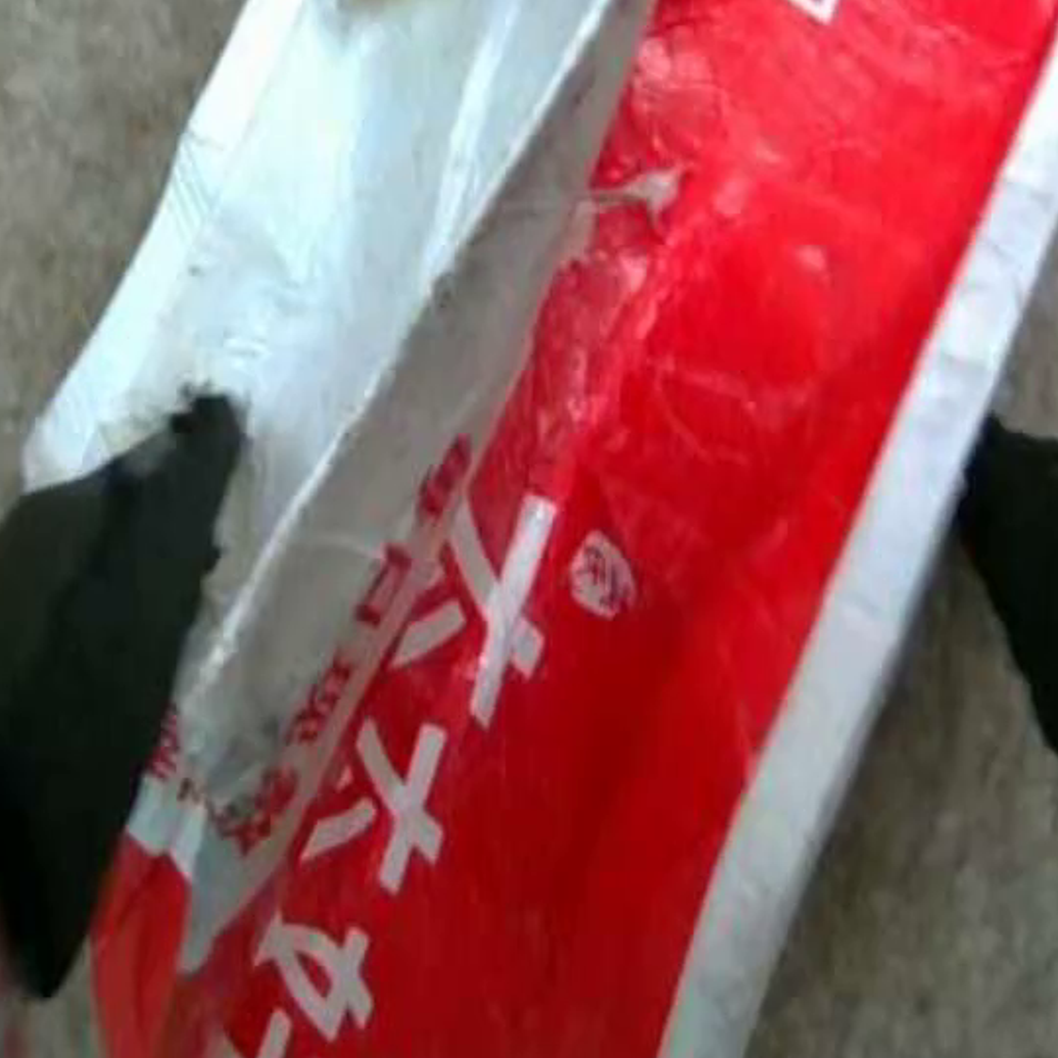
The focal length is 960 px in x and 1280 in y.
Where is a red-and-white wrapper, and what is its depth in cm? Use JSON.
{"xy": [663, 451], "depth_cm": 10.0}
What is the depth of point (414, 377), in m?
0.094
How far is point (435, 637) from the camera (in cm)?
10.1
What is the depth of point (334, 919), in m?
0.099
